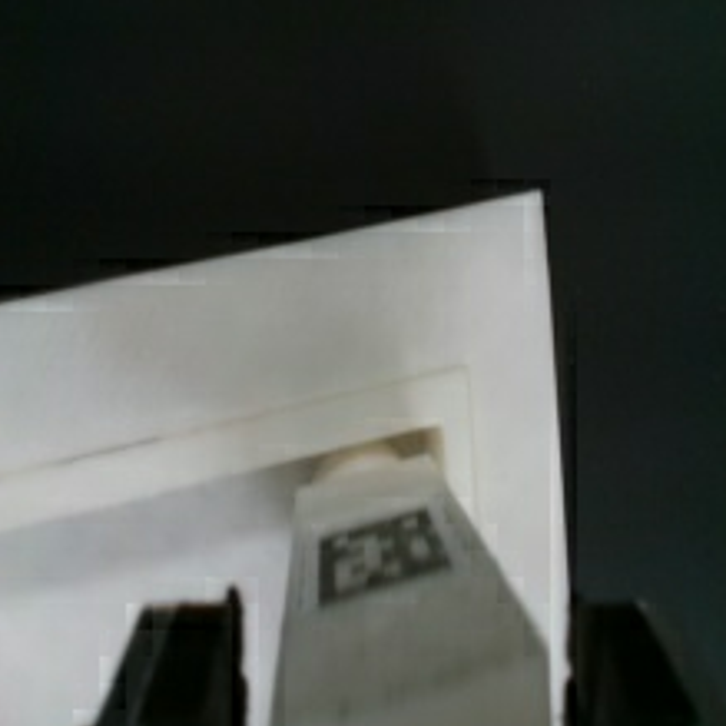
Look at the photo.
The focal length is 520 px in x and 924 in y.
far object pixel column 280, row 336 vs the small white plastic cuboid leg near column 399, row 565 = pixel column 280, row 336
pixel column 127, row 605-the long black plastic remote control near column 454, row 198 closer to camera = long black plastic remote control not visible
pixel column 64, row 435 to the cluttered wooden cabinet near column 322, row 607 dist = not in this picture
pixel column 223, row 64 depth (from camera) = 140 mm
